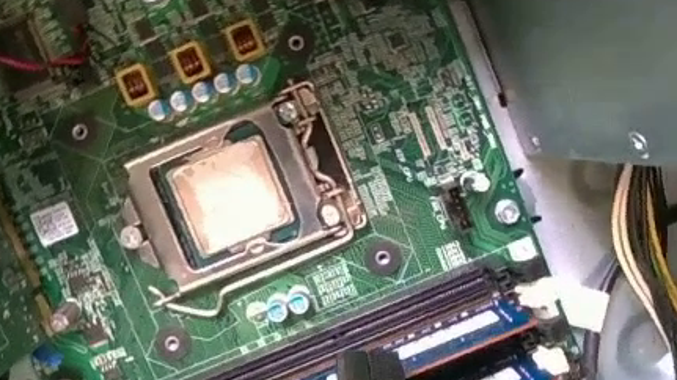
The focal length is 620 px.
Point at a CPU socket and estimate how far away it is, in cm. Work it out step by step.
Location: (250, 197)
Opposite edges: (138, 254), (342, 159)
Apparent span = sqrt((342 - 138)^2 + (254 - 159)^2) = 225 px
Real span: about 7.2 cm
Depth = focal length * real span / apparent span = 620 * 7.2 / 225 = 19.8 cm
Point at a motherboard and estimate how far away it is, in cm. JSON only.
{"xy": [178, 145], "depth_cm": 19.7}
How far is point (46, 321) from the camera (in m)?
0.194
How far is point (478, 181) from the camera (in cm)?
19.3
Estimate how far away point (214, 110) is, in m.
0.198
